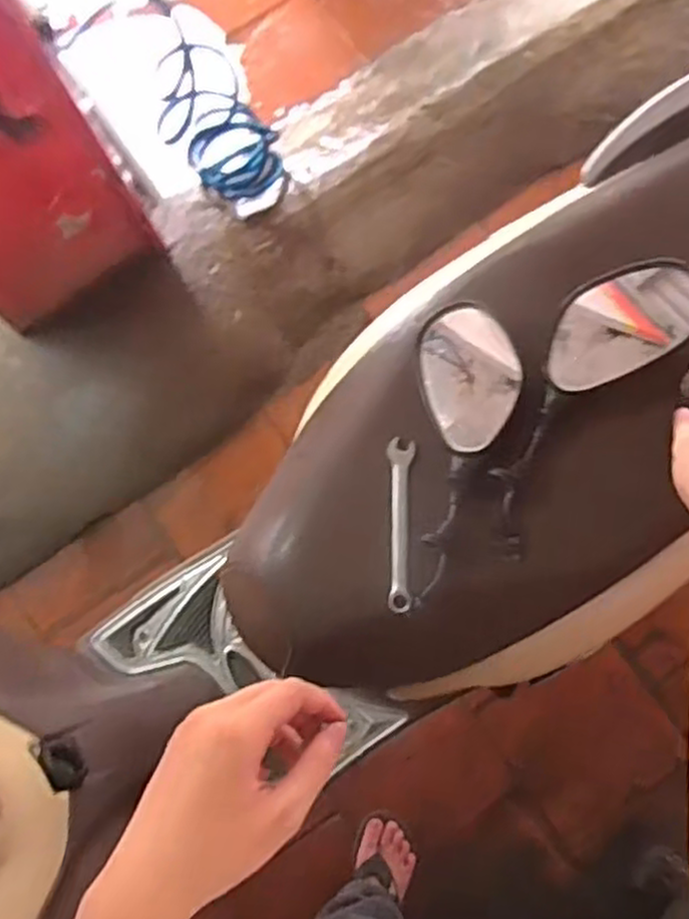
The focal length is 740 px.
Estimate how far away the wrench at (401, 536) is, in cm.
67.7
